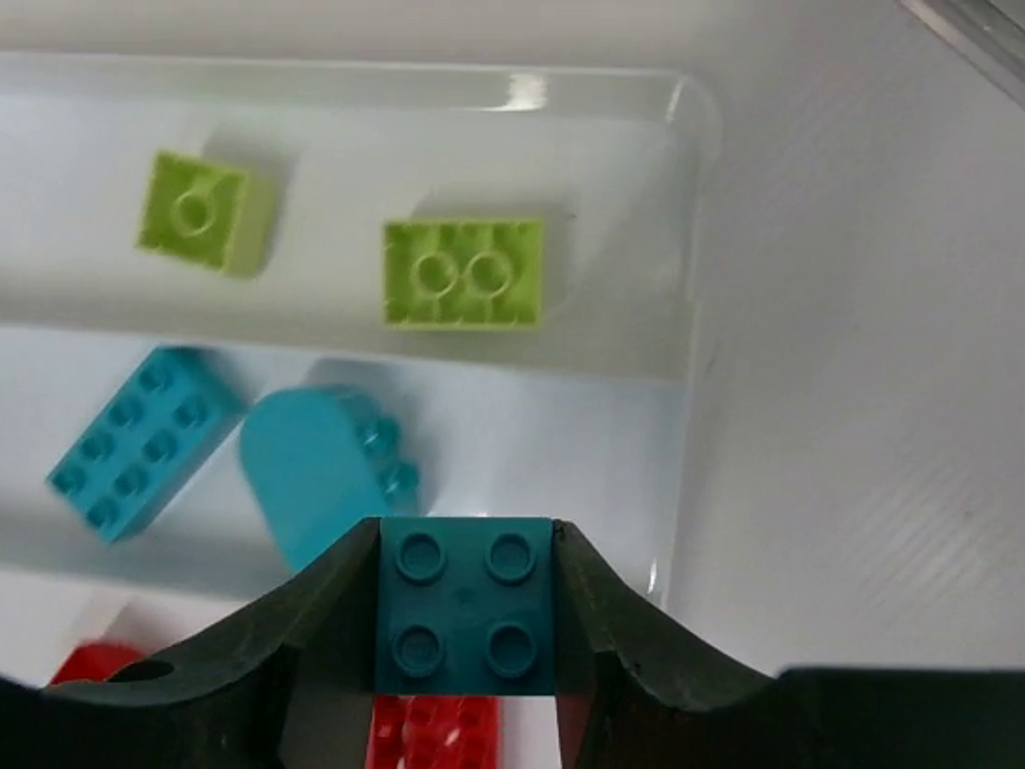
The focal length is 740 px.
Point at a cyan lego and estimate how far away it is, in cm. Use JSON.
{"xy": [465, 628], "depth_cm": 12.9}
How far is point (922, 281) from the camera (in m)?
0.22
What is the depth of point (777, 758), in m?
0.04
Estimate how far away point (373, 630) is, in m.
0.13
